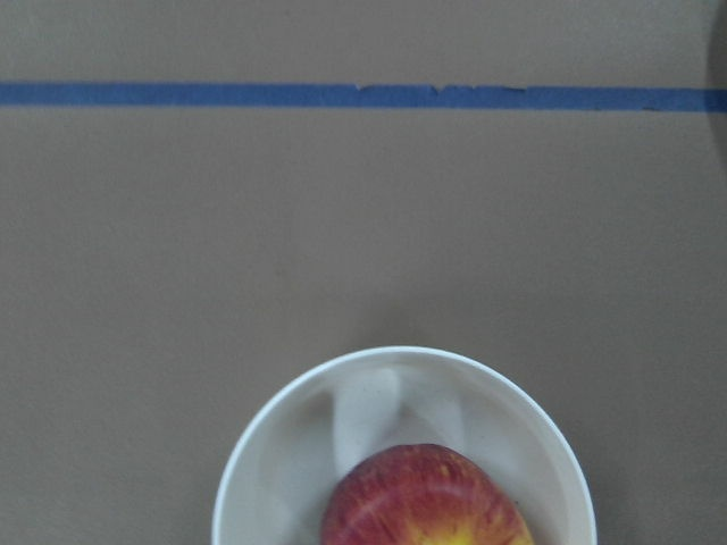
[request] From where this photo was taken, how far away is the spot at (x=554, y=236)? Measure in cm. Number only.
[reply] 21.2
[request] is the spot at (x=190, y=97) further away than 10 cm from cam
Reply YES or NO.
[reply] YES.
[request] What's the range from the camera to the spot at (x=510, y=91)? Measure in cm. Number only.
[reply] 21.5
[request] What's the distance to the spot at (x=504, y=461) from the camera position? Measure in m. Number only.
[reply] 0.193
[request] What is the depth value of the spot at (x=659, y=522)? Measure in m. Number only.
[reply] 0.205
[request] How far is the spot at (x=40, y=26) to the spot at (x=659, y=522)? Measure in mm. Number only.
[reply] 318
